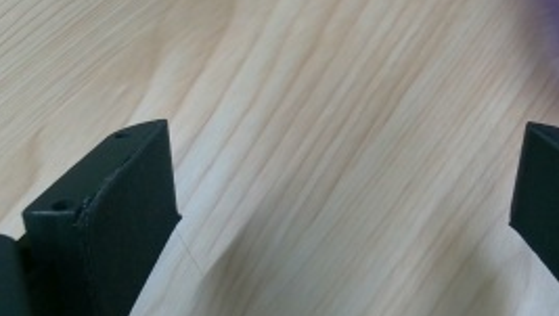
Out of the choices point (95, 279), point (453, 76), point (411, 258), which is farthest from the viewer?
point (453, 76)

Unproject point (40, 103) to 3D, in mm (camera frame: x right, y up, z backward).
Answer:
(-76, 18, -149)

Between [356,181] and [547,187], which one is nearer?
[547,187]

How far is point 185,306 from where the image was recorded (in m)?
0.12

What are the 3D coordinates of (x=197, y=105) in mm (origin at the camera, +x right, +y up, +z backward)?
(-25, 16, -142)

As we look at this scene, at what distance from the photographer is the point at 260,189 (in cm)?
12.8

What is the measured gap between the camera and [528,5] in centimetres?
14.5

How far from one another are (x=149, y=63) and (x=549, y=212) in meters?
0.12

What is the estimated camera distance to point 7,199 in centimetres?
13.6

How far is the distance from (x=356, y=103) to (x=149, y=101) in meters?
0.07

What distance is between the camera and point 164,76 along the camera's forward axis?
14.9 cm

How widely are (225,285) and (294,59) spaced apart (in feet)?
0.24

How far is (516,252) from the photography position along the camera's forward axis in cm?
11.2

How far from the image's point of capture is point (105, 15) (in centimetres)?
16.3

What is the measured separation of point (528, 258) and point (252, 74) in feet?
0.31

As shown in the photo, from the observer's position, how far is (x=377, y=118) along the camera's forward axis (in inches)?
5.25

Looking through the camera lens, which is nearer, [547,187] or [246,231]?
[547,187]

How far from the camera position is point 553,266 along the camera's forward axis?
3.28 inches

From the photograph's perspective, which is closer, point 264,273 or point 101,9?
point 264,273

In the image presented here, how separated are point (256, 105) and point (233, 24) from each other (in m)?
0.04

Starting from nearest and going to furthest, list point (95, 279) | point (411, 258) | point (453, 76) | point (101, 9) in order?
1. point (95, 279)
2. point (411, 258)
3. point (453, 76)
4. point (101, 9)

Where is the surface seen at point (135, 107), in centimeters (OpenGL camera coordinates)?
(-4.5, 1.6, -14.4)

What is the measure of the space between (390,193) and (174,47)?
86 millimetres
